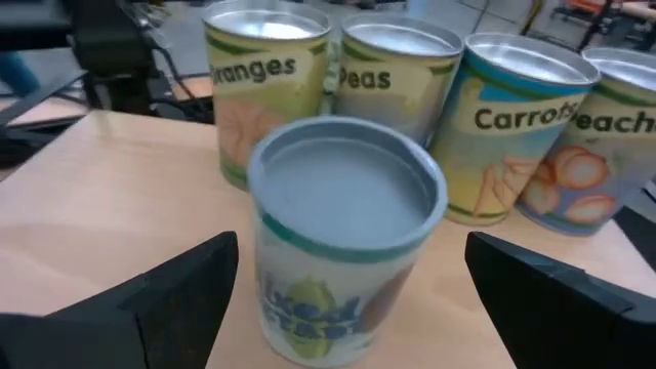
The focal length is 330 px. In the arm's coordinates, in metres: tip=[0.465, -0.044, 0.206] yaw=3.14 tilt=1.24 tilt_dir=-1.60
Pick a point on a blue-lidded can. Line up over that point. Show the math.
Blue-lidded can: at (346, 238)
Going straight down, the gripper lands at: (357, 243)
Error right in the image ≈ -0.006 m
Error up in the image ≈ -0.011 m
Image right, in the arm's axes = (cos(yaw), sin(yaw)) = (cos(3.14), sin(3.14)) = (-1.000, 0.002)
Image up, in the arm's axes = (-sin(yaw), cos(yaw)) = (-0.002, -1.000)
Move = error right × image right + error up × image up = -0.006 × (-1.000, 0.002) + (-0.011) × (-0.002, -1.000) = (0.006, 0.011) m
New position = tip + move = (0.465, -0.044) + (0.006, 0.011) = (0.471, -0.033) m
Distance to move = √(0.006² + 0.011²) = 0.013 m
Lined up already (within 0.02 m)? 0.013 < 0.02, so yes
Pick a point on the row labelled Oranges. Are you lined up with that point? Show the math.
Row labelled Oranges: at (269, 87)
Going straight down, the gripper lands at: (357, 243)
Error right in the image ≈ -0.040 m
Error up in the image ≈ 0.086 m
Image right, in the arm's axes = (cos(yaw), sin(yaw)) = (cos(3.14), sin(3.14)) = (-1.000, 0.002)
Image up, in the arm's axes = (-sin(yaw), cos(yaw)) = (-0.002, -1.000)
Move = error right × image right + error up × image up = -0.040 × (-1.000, 0.002) + 0.086 × (-0.002, -1.000) = (0.040, -0.086) m
New position = tip + move = (0.465, -0.044) + (0.040, -0.086) = (0.505, -0.130) m
Distance to move = √(0.040² + (-0.086)²) = 0.095 m
Lined up (within 0.02 m)? 0.095 ≥ 0.02, so no
